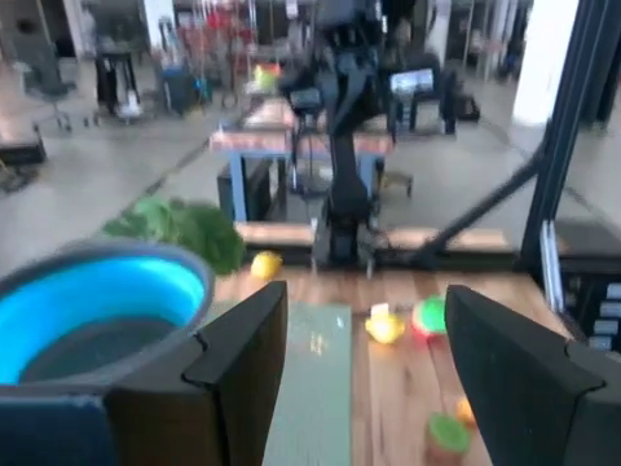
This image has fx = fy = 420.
1. what's the real distance point 207,75 to point 91,329
1. 17 ft
2. 8 ft
3. 4 ft
1
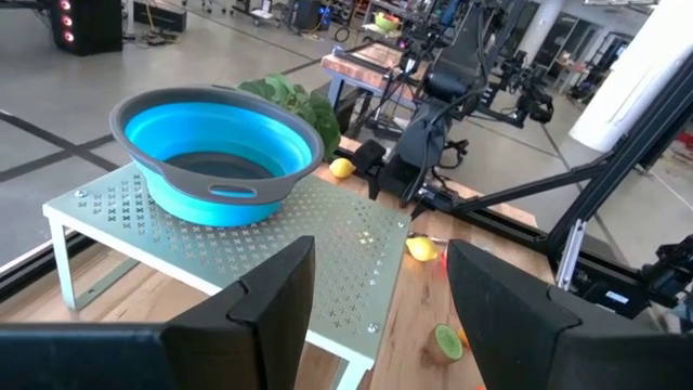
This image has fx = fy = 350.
2. what's the real distance point 362,102 to point 270,138
1. 4 ft
2. 1 ft
3. 2 ft
4. 8 ft
4
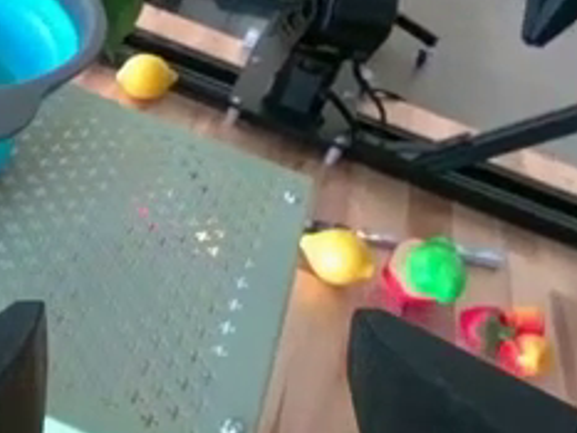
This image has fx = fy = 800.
3. what's the real distance point 125,325 to point 442,95
1. 17 ft
2. 9 ft
2
